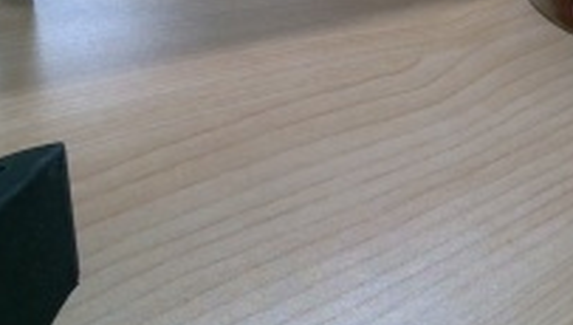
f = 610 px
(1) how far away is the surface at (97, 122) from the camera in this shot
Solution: Around 204 millimeters
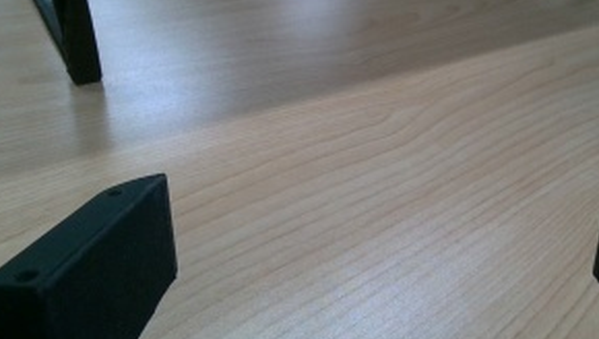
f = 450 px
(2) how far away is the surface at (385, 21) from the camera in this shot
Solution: Around 370 millimeters
